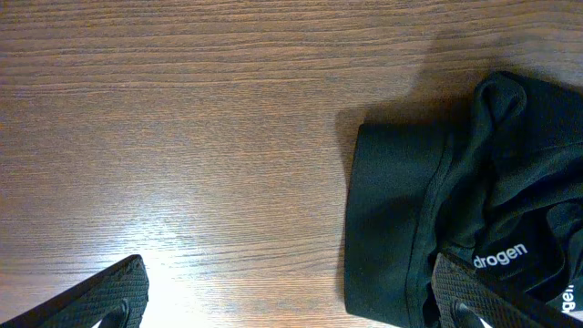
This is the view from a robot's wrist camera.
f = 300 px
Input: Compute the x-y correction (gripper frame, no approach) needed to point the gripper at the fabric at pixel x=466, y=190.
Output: 130 millimetres right, then 41 millimetres down.
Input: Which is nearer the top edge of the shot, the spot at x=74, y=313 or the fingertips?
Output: The fingertips.
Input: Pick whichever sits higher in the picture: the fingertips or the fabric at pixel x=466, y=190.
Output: The fabric at pixel x=466, y=190.
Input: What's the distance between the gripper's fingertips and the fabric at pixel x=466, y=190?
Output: 179 millimetres.
